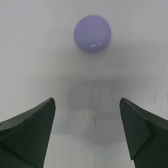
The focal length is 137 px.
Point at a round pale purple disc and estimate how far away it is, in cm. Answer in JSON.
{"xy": [92, 33], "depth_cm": 17.4}
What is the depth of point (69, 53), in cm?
19.7
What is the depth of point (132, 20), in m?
0.188
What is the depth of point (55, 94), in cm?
19.7
